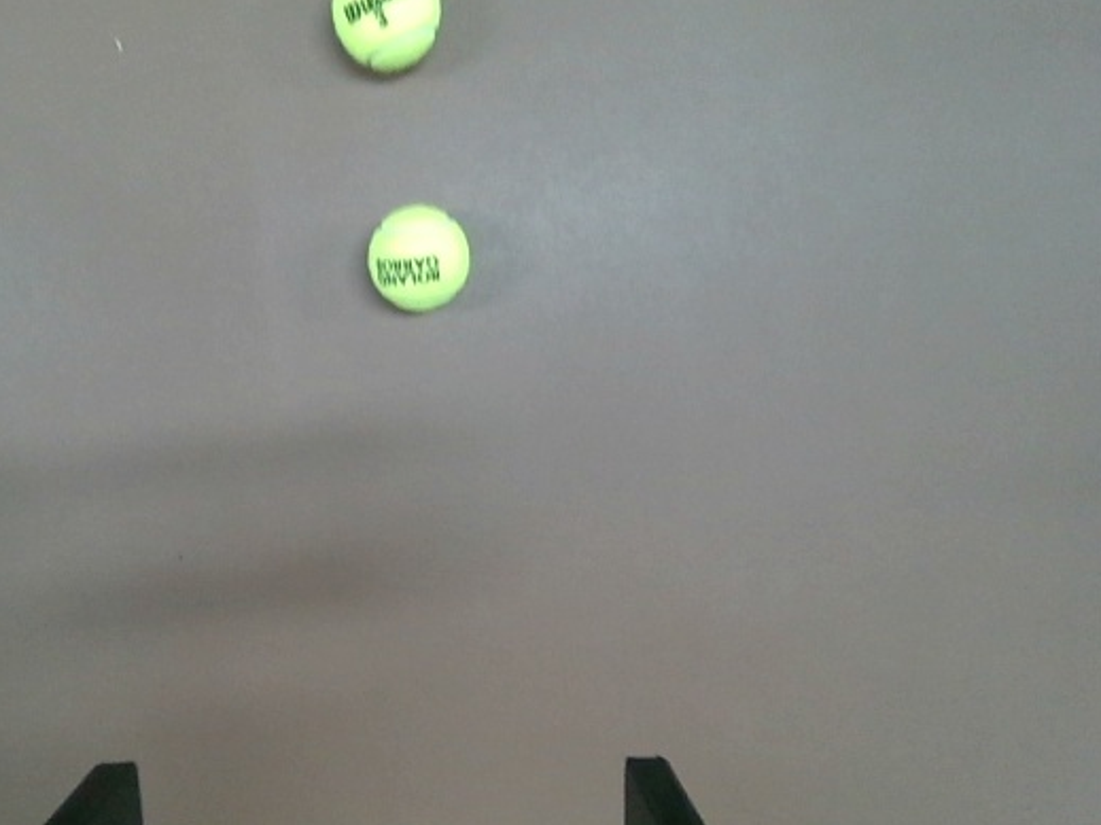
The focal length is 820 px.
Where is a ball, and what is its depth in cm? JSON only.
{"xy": [387, 5], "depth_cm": 49.6}
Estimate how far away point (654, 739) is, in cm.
65.9
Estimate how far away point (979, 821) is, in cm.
67.4
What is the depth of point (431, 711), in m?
0.654
